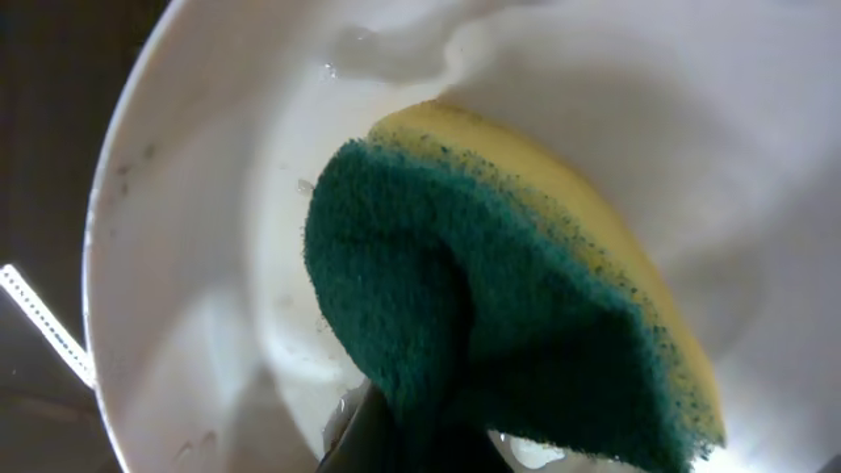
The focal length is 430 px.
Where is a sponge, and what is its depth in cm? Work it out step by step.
Pixel: (497, 304)
Opposite edges: (369, 376), (637, 244)
Span in pixels = √((637 - 369)² + (376 - 244)²) = 299 px
Physical span ≈ 6.4 cm
Depth = focal length × physical span / span in pixels = 430 × 6.4 / 299 = 9.2 cm
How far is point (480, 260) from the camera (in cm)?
8.4
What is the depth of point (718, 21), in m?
0.08
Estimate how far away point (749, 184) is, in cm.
8.6
